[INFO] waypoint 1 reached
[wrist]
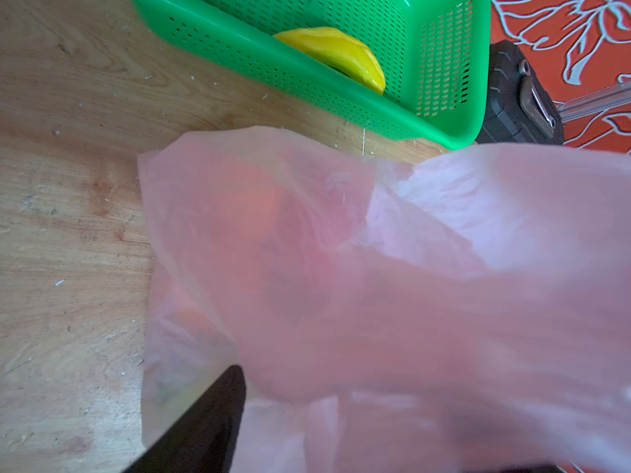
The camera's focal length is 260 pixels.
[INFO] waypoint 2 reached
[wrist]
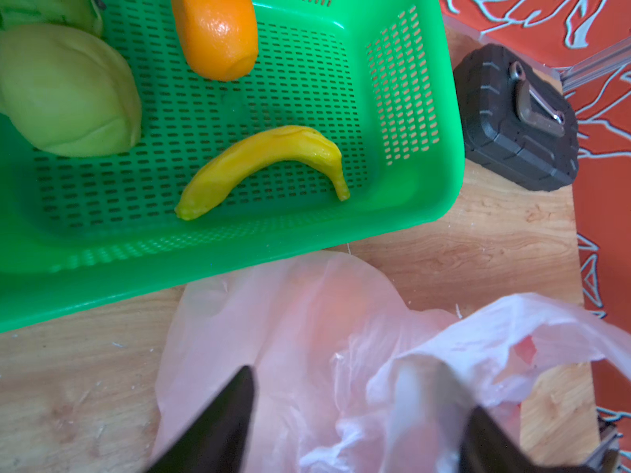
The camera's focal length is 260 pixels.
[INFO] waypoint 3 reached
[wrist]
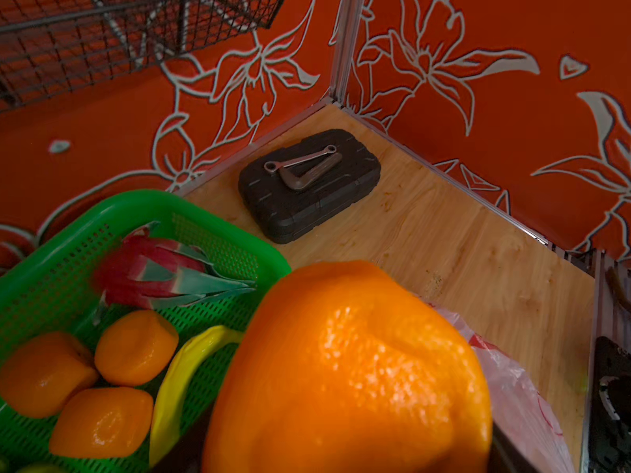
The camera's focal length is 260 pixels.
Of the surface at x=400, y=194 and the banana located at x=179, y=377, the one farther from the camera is the surface at x=400, y=194.
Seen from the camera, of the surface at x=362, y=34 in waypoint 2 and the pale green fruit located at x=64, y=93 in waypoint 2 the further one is the surface at x=362, y=34 in waypoint 2.
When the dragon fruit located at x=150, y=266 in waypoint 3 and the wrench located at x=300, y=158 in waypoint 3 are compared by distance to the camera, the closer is the dragon fruit.
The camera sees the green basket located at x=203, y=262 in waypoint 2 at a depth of 14.9 centimeters.
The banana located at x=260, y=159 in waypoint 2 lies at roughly 22.9 centimeters from the camera.
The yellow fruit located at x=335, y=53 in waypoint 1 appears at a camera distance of 27.1 centimeters.
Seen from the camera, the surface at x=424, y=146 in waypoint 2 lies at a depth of 26.1 centimeters.
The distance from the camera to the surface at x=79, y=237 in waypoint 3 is 33.5 centimeters.
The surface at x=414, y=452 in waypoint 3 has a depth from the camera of 6.1 centimeters.
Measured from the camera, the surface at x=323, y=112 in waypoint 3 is 65.5 centimeters away.
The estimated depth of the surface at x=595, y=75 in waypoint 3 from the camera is 38.7 centimeters.
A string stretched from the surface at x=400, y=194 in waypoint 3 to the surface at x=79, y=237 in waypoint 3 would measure 50.7 centimeters.
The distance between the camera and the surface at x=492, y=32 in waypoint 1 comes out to 48.0 centimeters.
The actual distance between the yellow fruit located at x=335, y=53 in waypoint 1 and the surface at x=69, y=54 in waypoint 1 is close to 21.7 centimeters.
